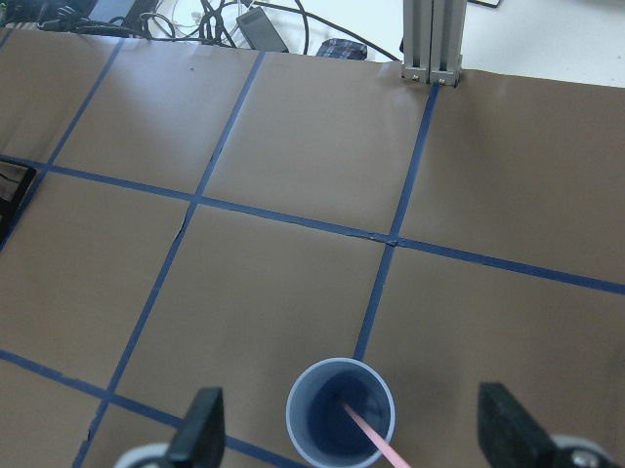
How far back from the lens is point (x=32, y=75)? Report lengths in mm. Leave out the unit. 713
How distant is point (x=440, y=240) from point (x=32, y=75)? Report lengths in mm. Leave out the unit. 675
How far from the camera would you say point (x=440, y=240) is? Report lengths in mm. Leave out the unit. 476
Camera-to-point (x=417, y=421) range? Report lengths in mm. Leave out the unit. 412
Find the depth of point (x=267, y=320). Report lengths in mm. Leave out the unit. 478
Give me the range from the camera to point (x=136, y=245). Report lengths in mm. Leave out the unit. 548
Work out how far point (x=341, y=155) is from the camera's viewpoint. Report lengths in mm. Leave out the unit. 541
